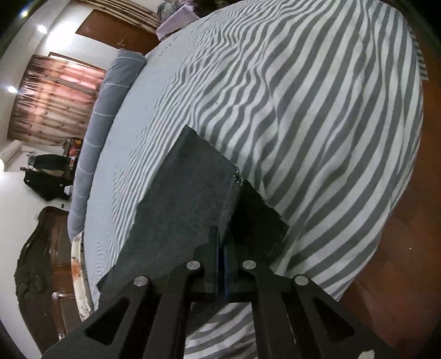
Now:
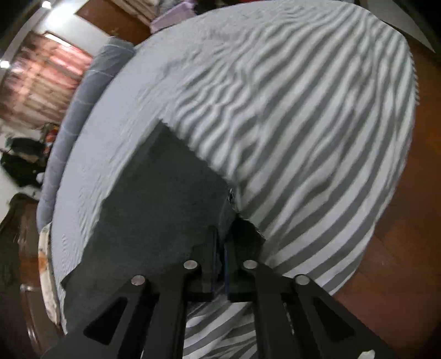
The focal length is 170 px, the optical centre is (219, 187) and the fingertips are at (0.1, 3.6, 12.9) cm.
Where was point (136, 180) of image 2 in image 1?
[167, 183]
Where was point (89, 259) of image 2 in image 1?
[127, 259]
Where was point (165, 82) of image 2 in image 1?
[183, 89]
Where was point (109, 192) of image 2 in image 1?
[143, 196]
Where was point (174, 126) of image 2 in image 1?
[200, 129]
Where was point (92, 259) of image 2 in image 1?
[129, 258]
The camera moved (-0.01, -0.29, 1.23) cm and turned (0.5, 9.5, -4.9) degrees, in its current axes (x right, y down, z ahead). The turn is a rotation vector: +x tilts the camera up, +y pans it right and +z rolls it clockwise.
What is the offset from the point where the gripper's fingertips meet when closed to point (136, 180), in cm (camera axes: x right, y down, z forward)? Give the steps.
Same point in image 1: (167, 183)
Lens distortion: small
Corrected for the turn = (167, 183) rotated by (-0.5, -9.5, 4.9) degrees = (135, 178)
Parallax in y = 178 - 180 = -2 px, too small to triangulate
Depth: about 16.1 cm
Right of the camera: about -8.5 cm
Down from the camera: about -0.7 cm
From the fingertips = (right, down, depth) - fingertips = (-8.5, -0.7, 16.1) - (0.1, 3.6, 12.9) = (-8.6, -4.3, 3.2) cm
If I closed now, would that point be between the fingertips? no
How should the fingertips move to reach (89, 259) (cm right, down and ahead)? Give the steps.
Same point in image 1: (127, 259)
Lens distortion: too large to triangulate
Depth: about 18.2 cm
Right of the camera: about -19.3 cm
Down from the camera: about 10.8 cm
From the fingertips = (right, down, depth) - fingertips = (-19.3, 10.8, 18.2) - (0.1, 3.6, 12.9) = (-19.4, 7.2, 5.3) cm
If I closed now, would that point be between the fingertips? no
